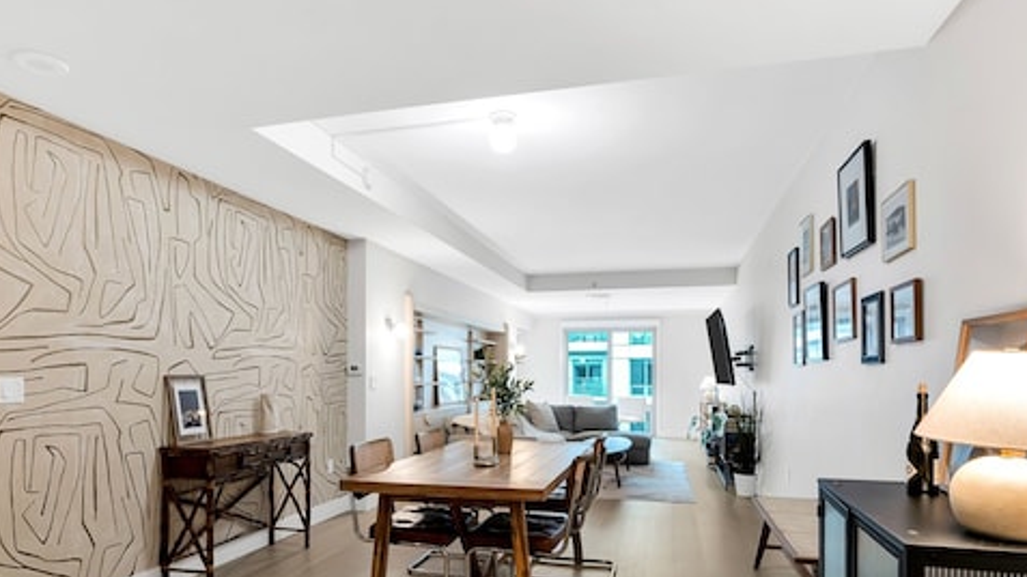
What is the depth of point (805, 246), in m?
3.872
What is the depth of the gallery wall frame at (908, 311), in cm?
221.7
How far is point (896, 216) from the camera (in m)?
2.326
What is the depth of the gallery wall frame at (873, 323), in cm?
256.4
